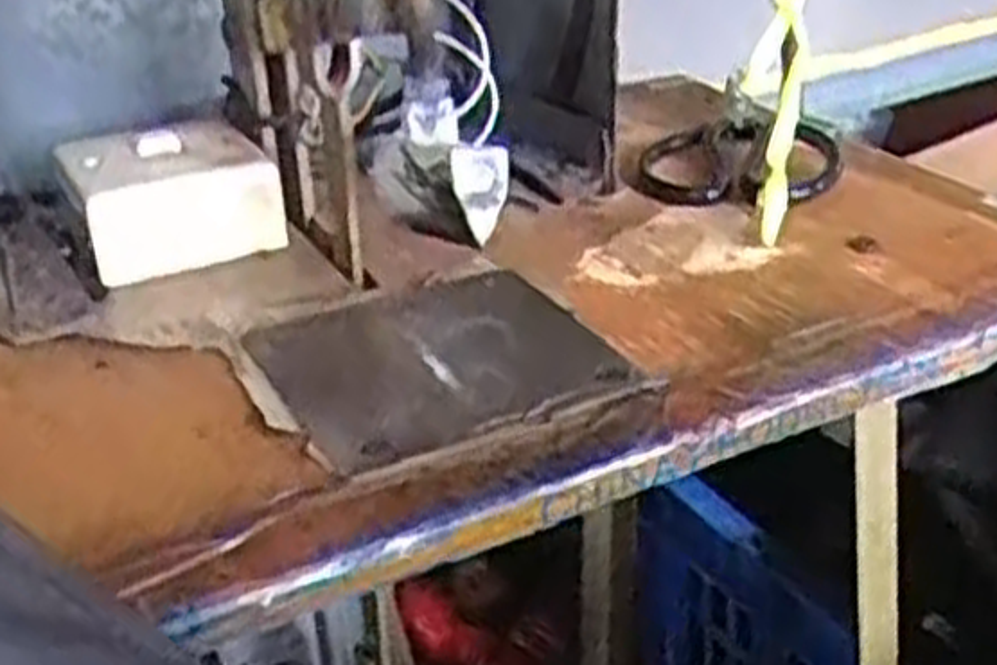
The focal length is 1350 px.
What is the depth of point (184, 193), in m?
0.624
